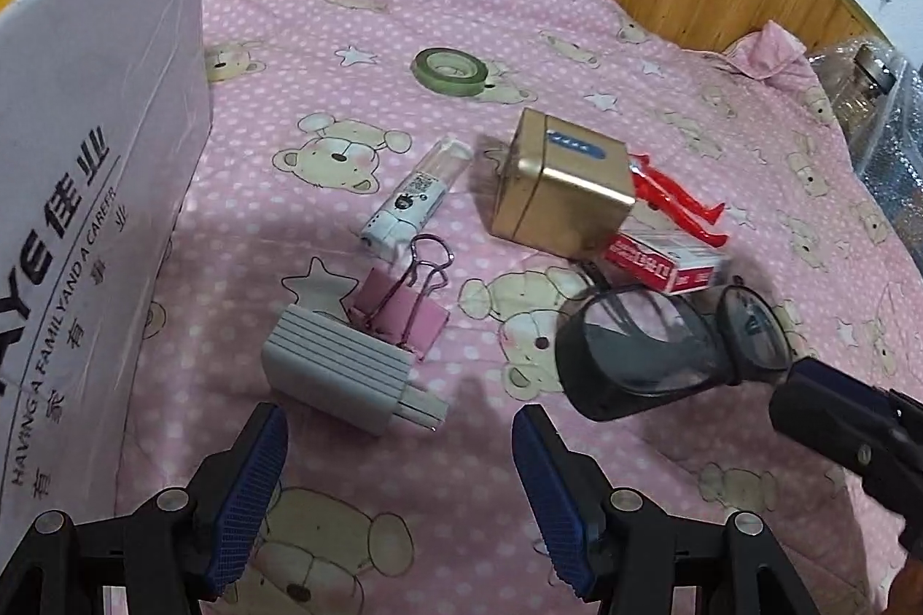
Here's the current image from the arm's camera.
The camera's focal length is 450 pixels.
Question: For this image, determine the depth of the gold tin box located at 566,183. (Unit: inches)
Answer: Approximately 6.4 inches

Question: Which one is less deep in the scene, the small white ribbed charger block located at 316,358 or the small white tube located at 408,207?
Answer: The small white ribbed charger block

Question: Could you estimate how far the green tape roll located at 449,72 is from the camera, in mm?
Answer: Approximately 261 millimetres

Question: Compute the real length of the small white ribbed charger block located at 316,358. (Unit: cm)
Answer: Approximately 6.0 centimetres

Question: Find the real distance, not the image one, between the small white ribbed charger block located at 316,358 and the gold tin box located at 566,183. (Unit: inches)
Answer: Approximately 4.5 inches

